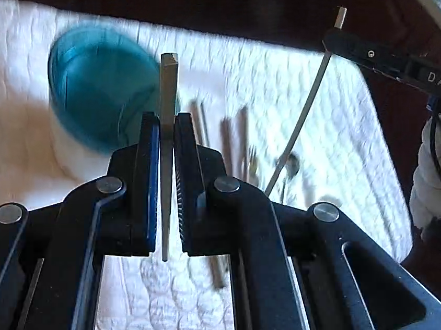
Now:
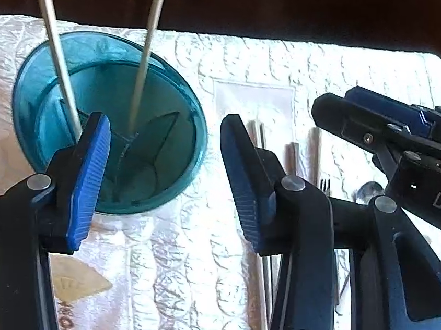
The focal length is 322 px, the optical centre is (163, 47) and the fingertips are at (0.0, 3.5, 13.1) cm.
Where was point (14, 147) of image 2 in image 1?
[7, 116]
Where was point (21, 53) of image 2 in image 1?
[12, 33]
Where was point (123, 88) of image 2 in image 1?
[112, 68]
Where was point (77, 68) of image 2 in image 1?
[79, 52]
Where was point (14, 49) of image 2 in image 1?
[5, 29]
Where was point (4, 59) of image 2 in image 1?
out of view
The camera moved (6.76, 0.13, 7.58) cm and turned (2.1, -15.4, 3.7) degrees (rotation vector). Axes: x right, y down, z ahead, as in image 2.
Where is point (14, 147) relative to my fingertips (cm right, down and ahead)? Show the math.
Match in image 1: (7, 116)
Lens distortion: large, but it mostly cancels out here
With the camera's turn undone = (7, 116) rotated by (-2.1, 15.4, -3.7) degrees = (107, 129)
Parallax in x = 107 - 14 = 93 px
Pixels from centre = 107 - 163 = -56 px
Depth = (focal length · move right - pixels from centre · move ahead) / parallax = (322 · 6.76 - (-56) · 7.58) / 93 = (2176.72 - (-424.48)) / 93 = 2601.2 / 93 = 28.0 cm
Right of the camera ≈ -14.5 cm
Down from the camera ≈ 9.8 cm
Offset = (right, down, depth) - fingertips = (-14.5, 9.8, 28.0) - (0.0, 3.5, 13.1) = (-14.5, 6.3, 14.9) cm
Between the fingers? no
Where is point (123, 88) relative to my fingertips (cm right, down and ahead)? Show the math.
Match in image 1: (112, 68)
Lens distortion: small
With the camera's turn undone = (112, 68) rotated by (-2.1, 15.4, -3.7) degrees = (201, 80)
Parallax in x = 201 - 123 = 78 px
Pixels from centre = 201 - 163 = 38 px
Depth = (focal length · move right - pixels from centre · move ahead) / parallax = (322 · 6.76 - 38 · 7.58) / 78 = (2176.72 - 288.04) / 78 = 1888.68 / 78 = 24.2 cm
Right of the camera = (x - centre x) · depth / focal length = (123 - 163) · 24.2 / 322 = -3.0 cm
Down from the camera = (y - centre y) · depth / focal length = (88 - 47) · 24.2 / 322 = 3.1 cm
Offset = (right, down, depth) - fingertips = (-3.0, 3.1, 24.2) - (0.0, 3.5, 13.1) = (-3.0, -0.4, 11.1) cm
Between the fingers? no
